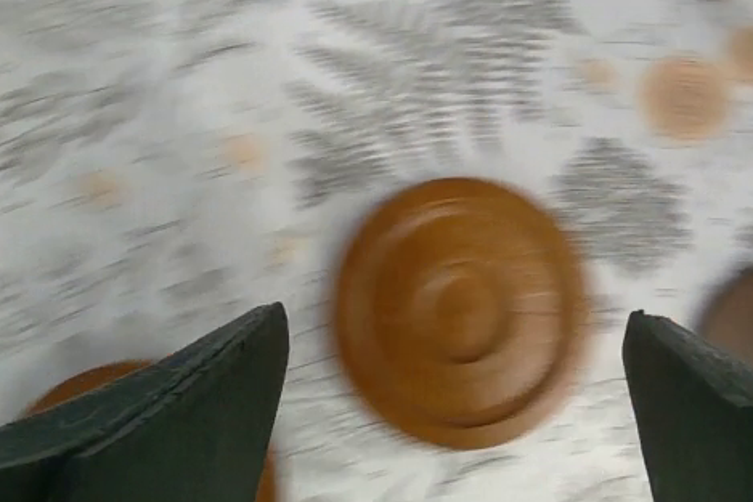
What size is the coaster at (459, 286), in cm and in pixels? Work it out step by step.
Actual size ≈ 10.6 cm
Edge pixels: (436, 443), (481, 182)
Size in pixels = √((481 - 436)² + (443 - 182)²) = 265 px
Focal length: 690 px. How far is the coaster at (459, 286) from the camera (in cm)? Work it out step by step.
Distance from the camera = focal length · actual size / size in pixels = 690 · 10.6 / 265 = 27.6 cm
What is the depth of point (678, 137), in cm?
30.4
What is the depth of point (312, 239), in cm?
28.5
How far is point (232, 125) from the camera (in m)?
0.286
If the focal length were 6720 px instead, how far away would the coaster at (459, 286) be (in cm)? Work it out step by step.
Distance from the camera = focal length · actual size / size in pixels = 6720 · 10.6 / 265 = 268.8 cm
